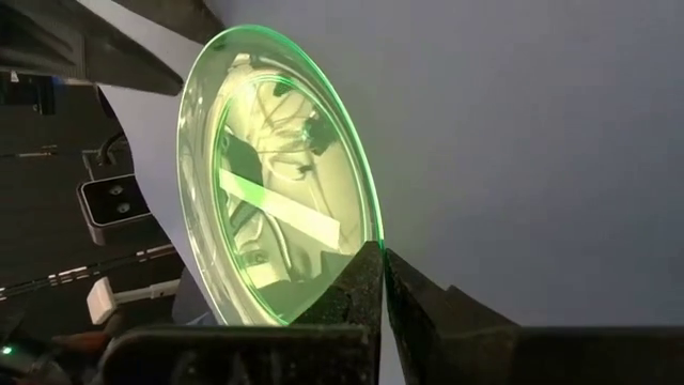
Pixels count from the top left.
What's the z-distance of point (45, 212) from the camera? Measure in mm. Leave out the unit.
2154

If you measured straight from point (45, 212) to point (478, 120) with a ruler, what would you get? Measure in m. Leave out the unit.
2.810

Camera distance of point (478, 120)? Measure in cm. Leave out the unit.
10.6

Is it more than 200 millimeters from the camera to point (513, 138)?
Nope.

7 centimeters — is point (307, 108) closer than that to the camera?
Nope.

